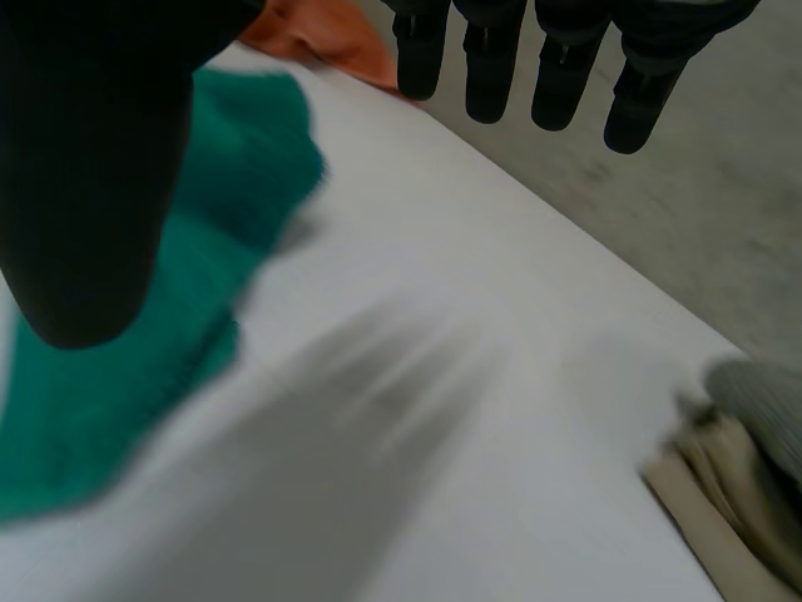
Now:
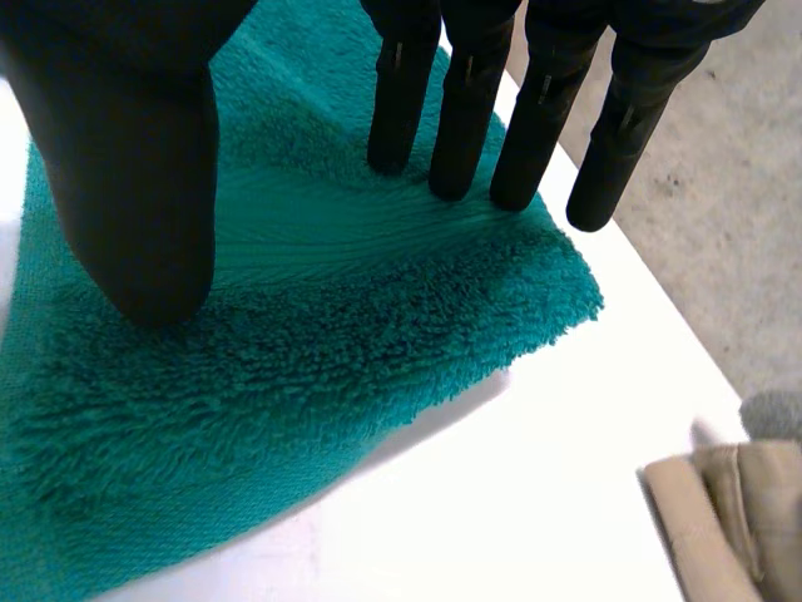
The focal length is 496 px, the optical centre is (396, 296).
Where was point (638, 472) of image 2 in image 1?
[640, 476]
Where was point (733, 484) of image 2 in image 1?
[707, 467]
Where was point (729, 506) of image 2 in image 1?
[709, 485]
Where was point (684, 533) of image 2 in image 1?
[683, 516]
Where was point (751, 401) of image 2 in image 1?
[710, 375]
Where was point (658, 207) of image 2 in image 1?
[592, 191]
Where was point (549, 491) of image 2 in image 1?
[581, 537]
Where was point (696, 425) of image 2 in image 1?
[678, 396]
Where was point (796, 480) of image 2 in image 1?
[745, 454]
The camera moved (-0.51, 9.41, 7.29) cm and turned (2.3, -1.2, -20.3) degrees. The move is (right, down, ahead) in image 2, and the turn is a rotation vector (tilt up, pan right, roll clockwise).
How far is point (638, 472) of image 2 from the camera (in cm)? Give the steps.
Match in image 1: (640, 476)
Lens distortion: small
With the camera's turn undone = (640, 476) rotated by (-2.3, 1.2, 20.3) degrees = (574, 578)
Parallax in y = 578 - 472 = 106 px
Pixels from centre = 578 - 296 = 282 px
Depth = (focal length × move down - pixels from centre × move ahead) / parallax = (496 × 9.41 - 282 × 7.29) / 106 = (4667.36 - 2055.78) / 106 = 2611.58 / 106 = 24.6 cm
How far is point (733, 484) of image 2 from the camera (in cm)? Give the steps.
Match in image 1: (707, 467)
Lens distortion: small
With the camera's turn undone = (707, 467) rotated by (-2.3, 1.2, 20.3) degrees = (642, 594)
Parallax in y = 594 - 484 = 110 px
Pixels from centre = 594 - 296 = 298 px
Depth = (focal length × move down - pixels from centre × move ahead) / parallax = (496 × 9.41 - 298 × 7.29) / 110 = (4667.36 - 2172.42) / 110 = 2494.94 / 110 = 22.7 cm
